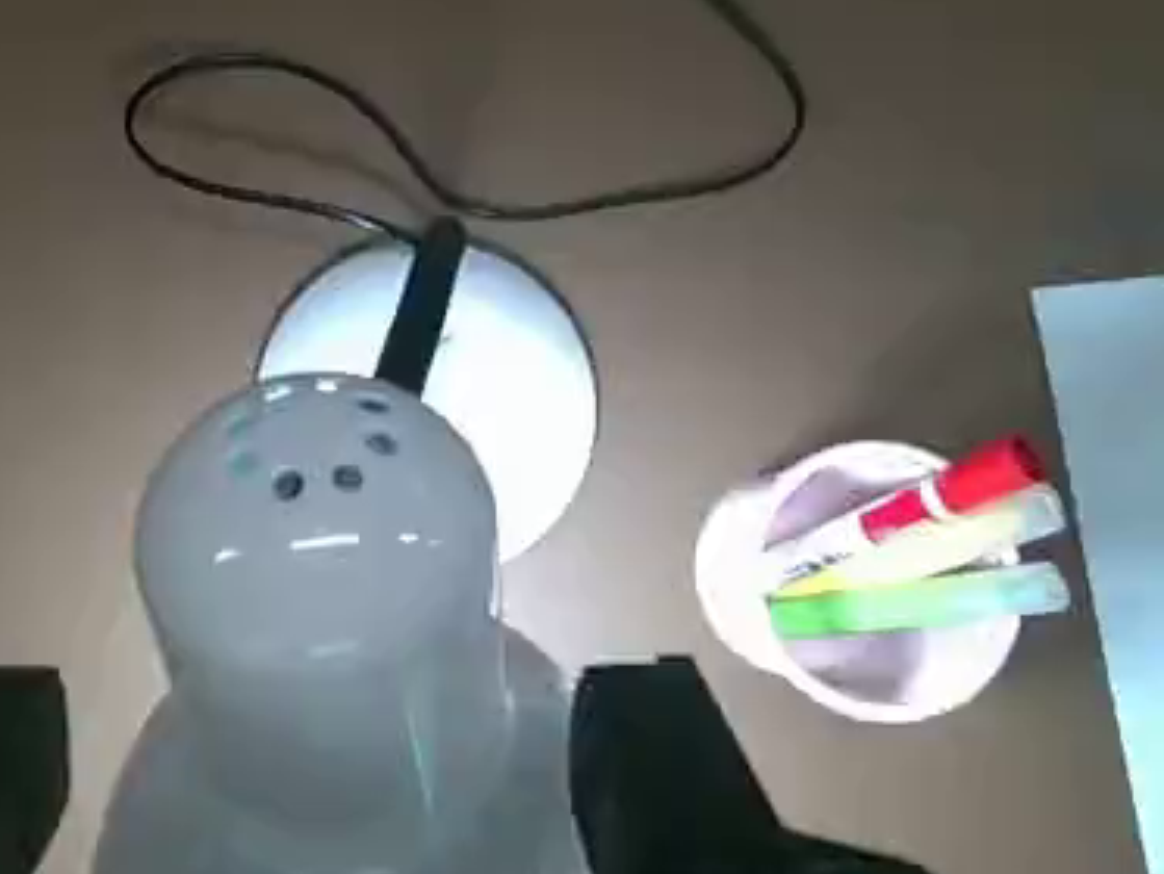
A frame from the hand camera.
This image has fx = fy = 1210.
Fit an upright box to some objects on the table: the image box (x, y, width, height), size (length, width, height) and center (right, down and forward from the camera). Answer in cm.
1. white cup: [696, 440, 324, 284]; [8.9, 8.3, 9.6]; [8.6, 5.3, 46.2] cm

